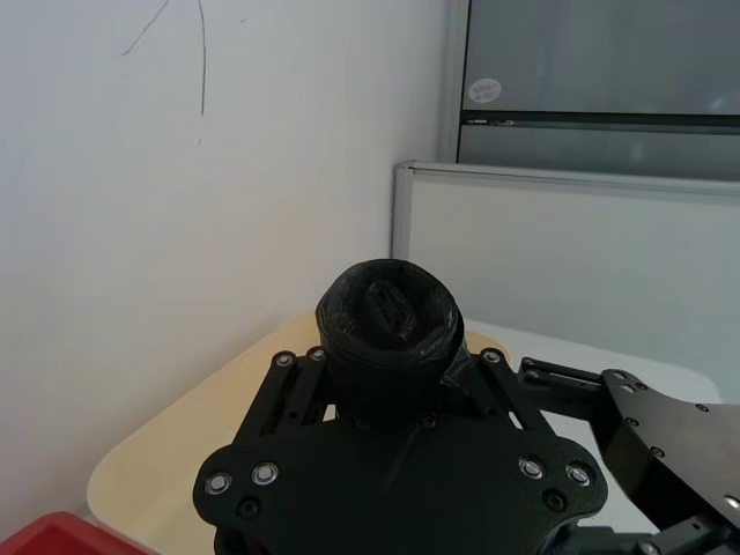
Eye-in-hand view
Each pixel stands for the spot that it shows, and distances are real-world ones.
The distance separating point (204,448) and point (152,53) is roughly 324 millimeters.
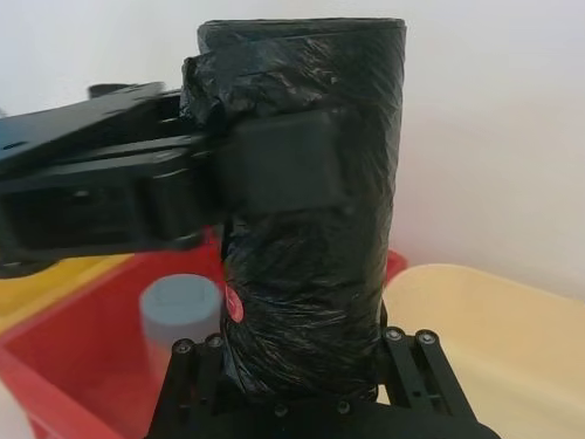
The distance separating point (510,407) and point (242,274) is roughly 295 millimeters.
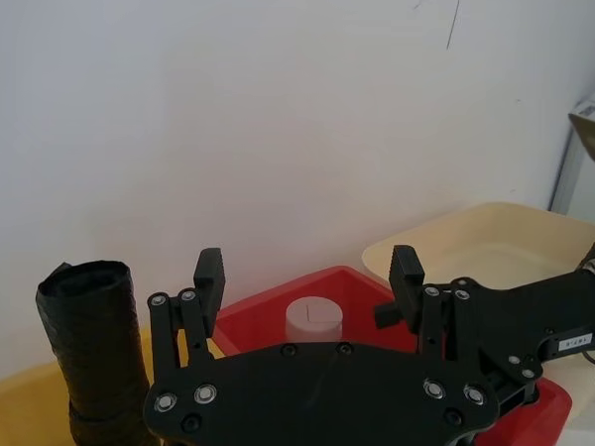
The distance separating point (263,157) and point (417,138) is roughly 247 millimeters.
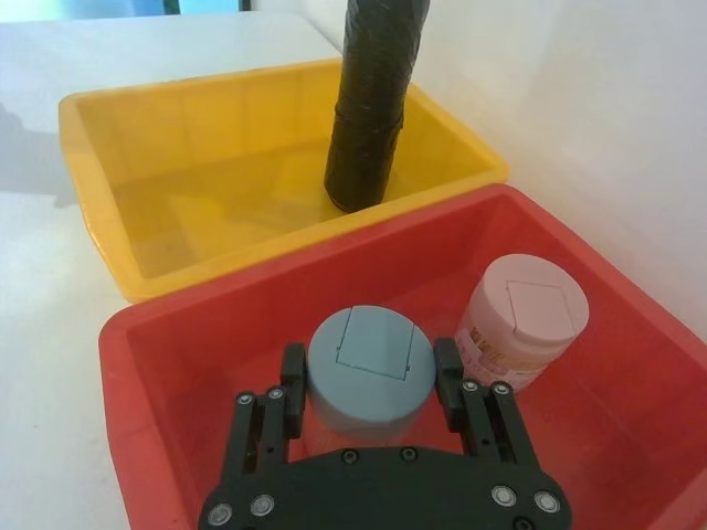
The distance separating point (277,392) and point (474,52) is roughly 308 millimeters.
